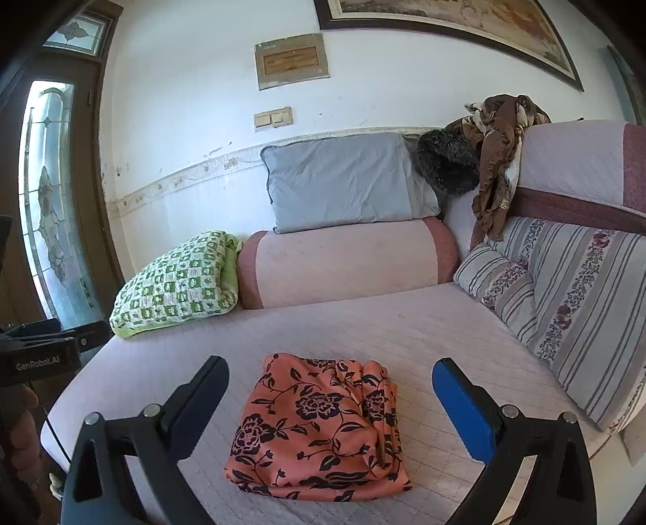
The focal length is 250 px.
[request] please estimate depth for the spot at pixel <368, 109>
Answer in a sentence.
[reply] As far as I can tell, the spot at pixel <368, 109> is 35.0 in from the camera.
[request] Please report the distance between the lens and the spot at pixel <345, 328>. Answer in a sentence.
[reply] Seen from the camera, the spot at pixel <345, 328> lies at a depth of 25.5 in.
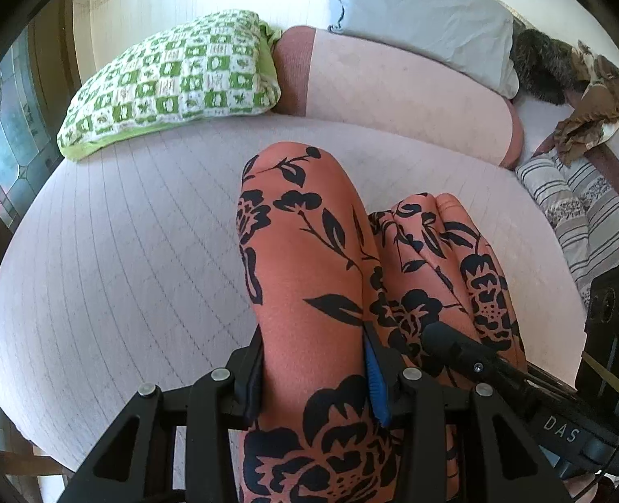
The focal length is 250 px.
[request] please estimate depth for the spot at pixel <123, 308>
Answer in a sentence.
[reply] As far as I can tell, the spot at pixel <123, 308> is 7.5 in from the camera.
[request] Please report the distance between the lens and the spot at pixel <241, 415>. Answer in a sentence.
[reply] Seen from the camera, the spot at pixel <241, 415> lies at a depth of 2.4 in.
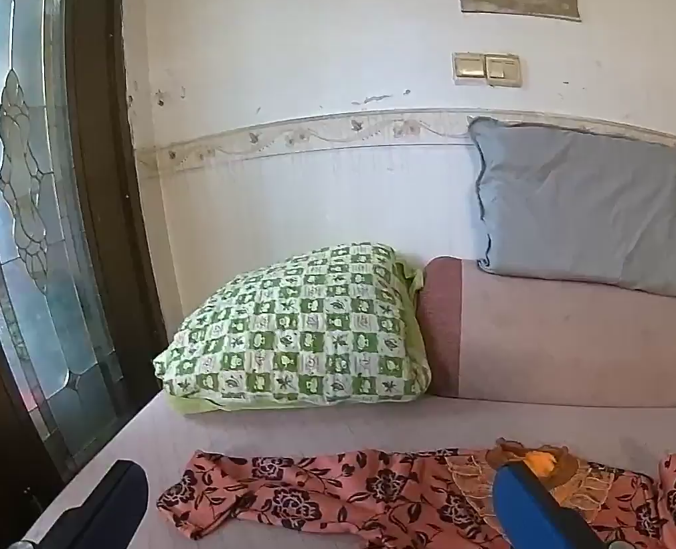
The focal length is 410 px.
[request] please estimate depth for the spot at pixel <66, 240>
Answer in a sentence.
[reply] As far as I can tell, the spot at pixel <66, 240> is 37.0 in from the camera.
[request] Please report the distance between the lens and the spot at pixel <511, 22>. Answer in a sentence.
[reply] Seen from the camera, the spot at pixel <511, 22> lies at a depth of 34.5 in.
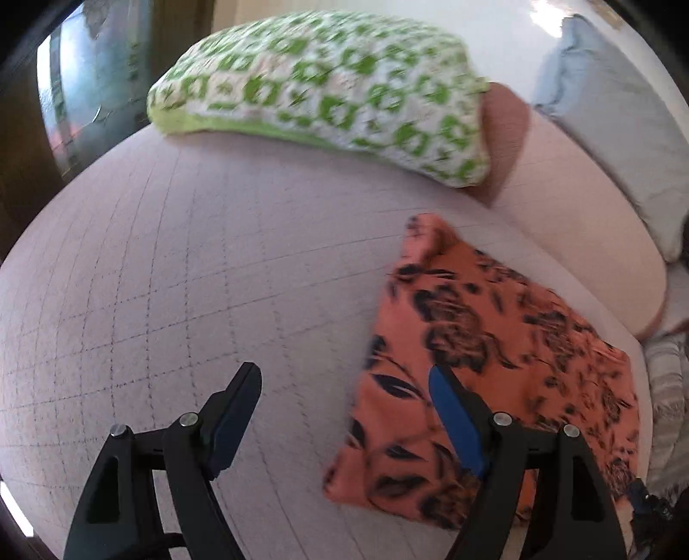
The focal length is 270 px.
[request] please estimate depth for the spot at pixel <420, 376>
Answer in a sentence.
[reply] As far as I can tell, the spot at pixel <420, 376> is 6.7 in from the camera.
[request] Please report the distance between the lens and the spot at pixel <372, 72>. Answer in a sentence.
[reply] Seen from the camera, the spot at pixel <372, 72> lies at a depth of 9.4 in.
